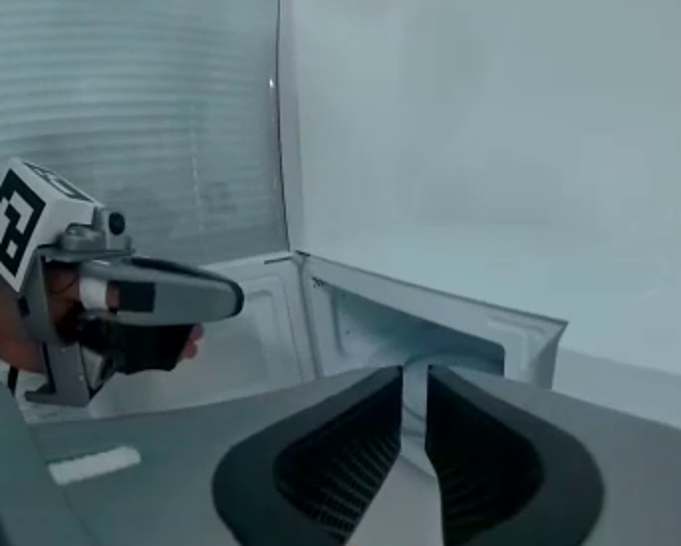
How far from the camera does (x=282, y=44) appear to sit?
0.51 meters

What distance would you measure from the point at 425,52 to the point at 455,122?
19.0cm

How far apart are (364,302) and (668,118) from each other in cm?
56.0

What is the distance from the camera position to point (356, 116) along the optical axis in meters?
0.62

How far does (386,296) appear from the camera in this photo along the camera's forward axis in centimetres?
29.5

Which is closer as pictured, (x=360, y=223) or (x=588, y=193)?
(x=588, y=193)

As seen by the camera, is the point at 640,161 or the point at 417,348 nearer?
the point at 640,161

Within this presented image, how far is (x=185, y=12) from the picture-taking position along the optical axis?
0.42m

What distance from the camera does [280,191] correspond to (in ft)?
1.99

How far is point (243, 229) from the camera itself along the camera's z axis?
0.59 metres

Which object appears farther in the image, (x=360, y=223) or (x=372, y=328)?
(x=360, y=223)

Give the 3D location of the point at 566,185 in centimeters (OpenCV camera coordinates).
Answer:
(36.0, -13.6, 37.8)

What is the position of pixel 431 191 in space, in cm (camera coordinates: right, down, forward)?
(19.8, -18.0, 62.3)

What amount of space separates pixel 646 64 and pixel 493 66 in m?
0.27

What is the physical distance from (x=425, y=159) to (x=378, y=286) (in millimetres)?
436

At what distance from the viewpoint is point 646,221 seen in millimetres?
286

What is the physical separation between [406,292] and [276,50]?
22.08 inches

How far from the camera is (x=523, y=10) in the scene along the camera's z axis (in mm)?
335

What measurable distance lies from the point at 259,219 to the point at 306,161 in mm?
148

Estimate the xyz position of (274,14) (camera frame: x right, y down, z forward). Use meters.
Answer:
(-0.164, -0.507, 0.490)

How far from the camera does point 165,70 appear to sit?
0.45m
